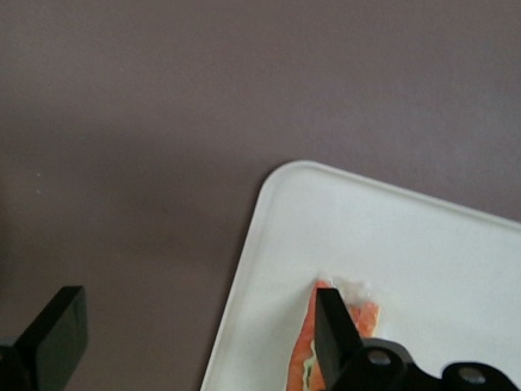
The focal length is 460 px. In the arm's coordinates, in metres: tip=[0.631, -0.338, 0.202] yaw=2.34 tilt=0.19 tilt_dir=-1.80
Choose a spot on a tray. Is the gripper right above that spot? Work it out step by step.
Tray: at (473, 290)
Where the gripper would land: (248, 217)
Gap right in the picture ≈ 0.168 m
Gap up in the picture ≈ -0.055 m
Picture right, in the arm's axes = (cos(yaw), sin(yaw)) = (cos(2.34), sin(2.34)) = (-0.696, 0.718)
Picture up, in the arm's axes = (-sin(yaw), cos(yaw)) = (-0.718, -0.696)
Move = gap right * picture right + gap up * picture up = 0.168 * (-0.696, 0.718) + (-0.055) * (-0.718, -0.696) = (-0.077, 0.159) m
New position = tip + move = (0.631, -0.338) + (-0.077, 0.159) = (0.554, -0.179) m
Length of the move = sqrt((-0.077)^2 + 0.159^2) = 0.177 m
Lined up (within 0.02 m)? 0.177 >= 0.02, so no
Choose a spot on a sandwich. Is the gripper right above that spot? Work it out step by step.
Sandwich: at (303, 376)
Where the gripper would land: (248, 217)
Gap right in the picture ≈ 0.041 m
Gap up in the picture ≈ -0.110 m
Picture right, in the arm's axes = (cos(yaw), sin(yaw)) = (cos(2.34), sin(2.34)) = (-0.696, 0.718)
Picture up, in the arm's axes = (-sin(yaw), cos(yaw)) = (-0.718, -0.696)
Move = gap right * picture right + gap up * picture up = 0.041 * (-0.696, 0.718) + (-0.110) * (-0.718, -0.696) = (0.050, 0.106) m
New position = tip + move = (0.631, -0.338) + (0.050, 0.106) = (0.681, -0.232) m
Length of the move = sqrt(0.050^2 + 0.106^2) = 0.117 m
Lined up (within 0.02 m)? 0.117 >= 0.02, so no
